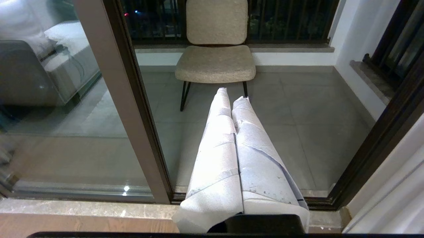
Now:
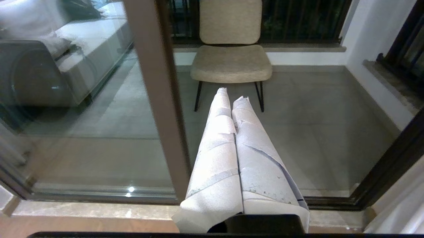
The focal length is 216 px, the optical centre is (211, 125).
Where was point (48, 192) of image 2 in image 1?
[29, 190]
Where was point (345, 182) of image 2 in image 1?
[324, 183]
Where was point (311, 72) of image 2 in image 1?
[300, 72]
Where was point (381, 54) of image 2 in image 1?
[367, 54]
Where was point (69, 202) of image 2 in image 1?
[49, 200]
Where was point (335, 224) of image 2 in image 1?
[310, 223]
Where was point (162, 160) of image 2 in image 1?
[135, 158]
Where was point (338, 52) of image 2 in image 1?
[326, 53]
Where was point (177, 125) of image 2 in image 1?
[142, 124]
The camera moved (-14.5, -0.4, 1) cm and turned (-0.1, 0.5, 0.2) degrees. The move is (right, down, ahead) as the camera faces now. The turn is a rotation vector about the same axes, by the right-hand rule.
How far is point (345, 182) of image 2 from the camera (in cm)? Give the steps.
In image 1: (324, 183)
Lens distortion: small
Corrected for the turn = (324, 183) rotated by (0.1, -0.5, -0.2) degrees = (322, 182)
Parallax in x = 322 - 345 = -23 px
Pixels from centre = 322 - 211 = 111 px
Depth = (focal length * move right - pixels from centre * move ahead) / parallax = (216 * (-14.5) - 111 * 1) / (-23) = (-3132 - 111) / (-23) = -3243 / (-23) = 141.0 cm
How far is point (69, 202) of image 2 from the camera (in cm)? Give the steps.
In image 1: (49, 200)
Lens distortion: small
Corrected for the turn = (49, 200) rotated by (0.1, -0.5, -0.2) degrees = (46, 201)
Parallax in x = 46 - 69 = -23 px
Pixels from centre = 46 - 211 = -165 px
Depth = (focal length * move right - pixels from centre * move ahead) / parallax = (216 * (-14.5) - (-165) * 1) / (-23) = (-3132 - (-165)) / (-23) = -2967 / (-23) = 129.0 cm
